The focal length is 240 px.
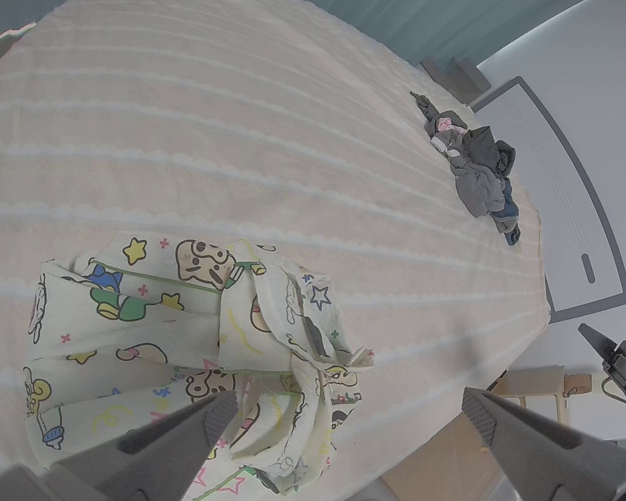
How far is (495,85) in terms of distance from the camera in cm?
117.8

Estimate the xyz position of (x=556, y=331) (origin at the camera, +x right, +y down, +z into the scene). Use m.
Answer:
(1.278, 0.402, 0.818)

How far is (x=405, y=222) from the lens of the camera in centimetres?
42.0

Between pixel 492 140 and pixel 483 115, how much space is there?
1.060m

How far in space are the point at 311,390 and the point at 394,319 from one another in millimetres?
190

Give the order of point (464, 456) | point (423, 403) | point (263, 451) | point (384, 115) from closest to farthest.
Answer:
point (263, 451) → point (423, 403) → point (384, 115) → point (464, 456)

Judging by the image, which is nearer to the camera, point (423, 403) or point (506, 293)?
point (423, 403)

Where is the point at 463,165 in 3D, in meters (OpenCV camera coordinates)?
(0.465, -0.282, 0.647)

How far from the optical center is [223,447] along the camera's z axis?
0.476 feet

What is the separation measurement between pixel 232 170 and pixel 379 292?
0.252 metres

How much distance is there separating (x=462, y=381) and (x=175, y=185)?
0.533 m

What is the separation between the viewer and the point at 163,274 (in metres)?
0.182

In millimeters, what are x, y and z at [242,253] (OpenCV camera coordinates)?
(-68, 2, 230)

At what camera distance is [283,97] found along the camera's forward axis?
0.393m

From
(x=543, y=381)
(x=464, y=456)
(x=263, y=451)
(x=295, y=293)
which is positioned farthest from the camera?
(x=464, y=456)

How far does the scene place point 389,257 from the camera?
0.363m

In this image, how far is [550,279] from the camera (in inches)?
34.43

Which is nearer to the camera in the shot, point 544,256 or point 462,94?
point 544,256

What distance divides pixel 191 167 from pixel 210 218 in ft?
0.234

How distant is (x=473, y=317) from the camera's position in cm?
42.7

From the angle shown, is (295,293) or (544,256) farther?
(544,256)

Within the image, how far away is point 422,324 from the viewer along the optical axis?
341 millimetres

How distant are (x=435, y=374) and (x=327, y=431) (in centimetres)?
24.1
